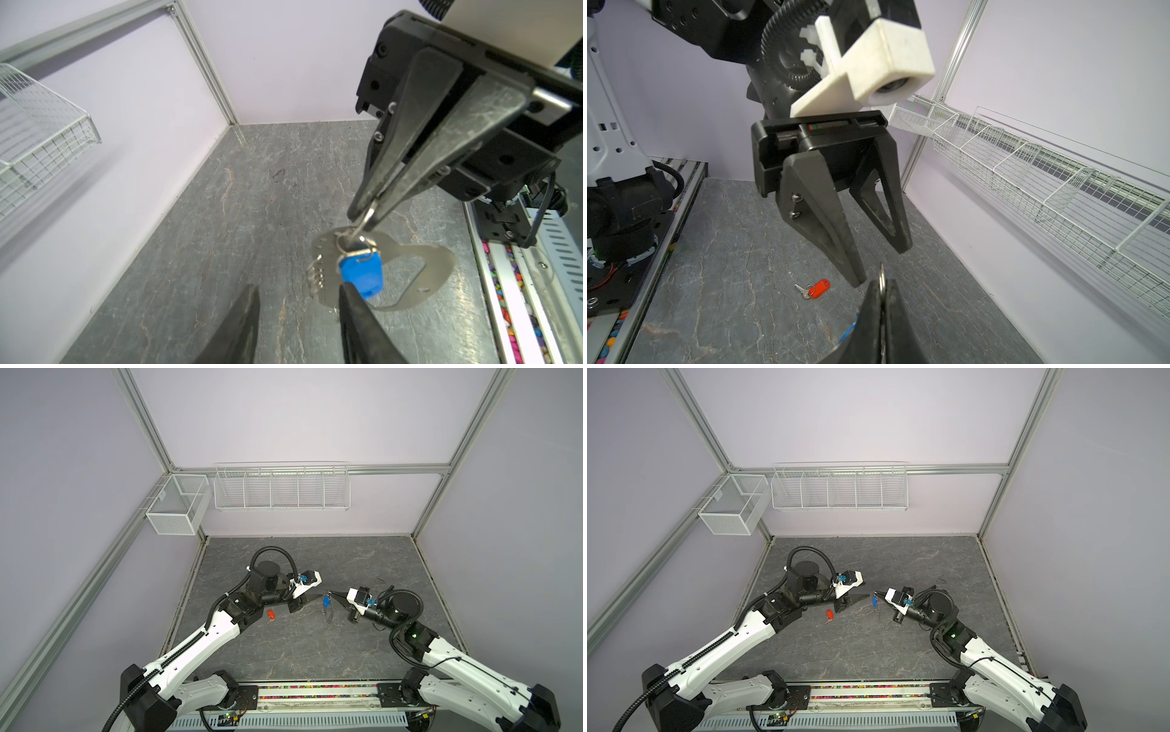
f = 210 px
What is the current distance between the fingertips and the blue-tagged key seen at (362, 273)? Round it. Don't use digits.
four centimetres
